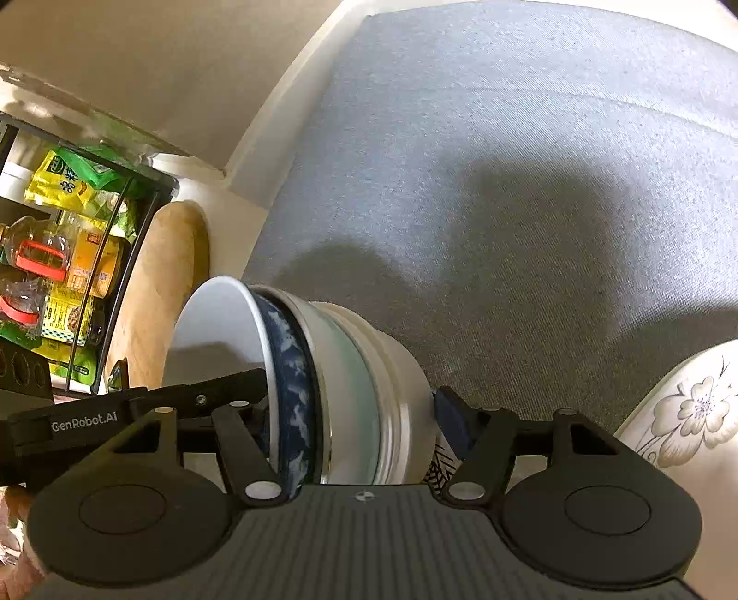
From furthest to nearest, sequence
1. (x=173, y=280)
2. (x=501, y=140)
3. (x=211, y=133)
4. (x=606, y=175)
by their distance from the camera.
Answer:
(x=173, y=280) > (x=211, y=133) > (x=501, y=140) > (x=606, y=175)

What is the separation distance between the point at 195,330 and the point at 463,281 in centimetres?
13.7

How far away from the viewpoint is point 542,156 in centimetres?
16.0

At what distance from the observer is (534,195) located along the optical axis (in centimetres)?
15.9

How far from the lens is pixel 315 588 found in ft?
0.113

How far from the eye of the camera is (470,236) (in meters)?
0.177

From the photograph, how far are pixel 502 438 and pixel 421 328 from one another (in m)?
0.106

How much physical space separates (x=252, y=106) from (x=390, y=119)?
0.395 ft

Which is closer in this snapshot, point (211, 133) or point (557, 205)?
point (557, 205)

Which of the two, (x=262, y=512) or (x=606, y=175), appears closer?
(x=262, y=512)

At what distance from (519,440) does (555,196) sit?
13.0 cm

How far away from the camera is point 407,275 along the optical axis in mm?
194

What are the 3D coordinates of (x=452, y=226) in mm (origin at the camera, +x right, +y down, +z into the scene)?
(48, -48, 185)

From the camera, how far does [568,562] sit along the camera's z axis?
3.5 cm

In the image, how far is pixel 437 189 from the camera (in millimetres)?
195

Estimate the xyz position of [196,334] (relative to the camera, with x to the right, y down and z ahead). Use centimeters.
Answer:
(-8.2, 1.1, 15.3)

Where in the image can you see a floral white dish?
(692, 405)

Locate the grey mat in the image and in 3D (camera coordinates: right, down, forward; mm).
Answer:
[508,175], at (79, -77, 171)

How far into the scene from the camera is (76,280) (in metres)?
0.392
